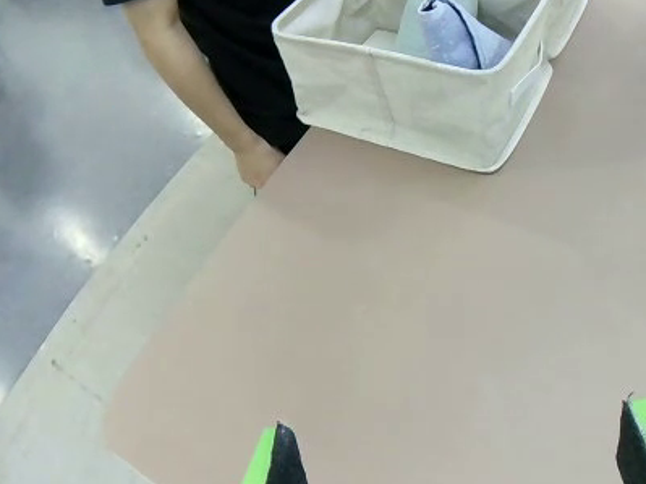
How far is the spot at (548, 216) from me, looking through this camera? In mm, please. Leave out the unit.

583

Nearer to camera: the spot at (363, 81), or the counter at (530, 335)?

counter at (530, 335)

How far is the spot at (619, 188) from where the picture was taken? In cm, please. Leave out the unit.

58.5

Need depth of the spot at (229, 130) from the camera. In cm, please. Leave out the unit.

90.3

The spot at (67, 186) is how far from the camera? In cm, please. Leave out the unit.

219.5

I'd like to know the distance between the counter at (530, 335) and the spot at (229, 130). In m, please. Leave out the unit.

0.580

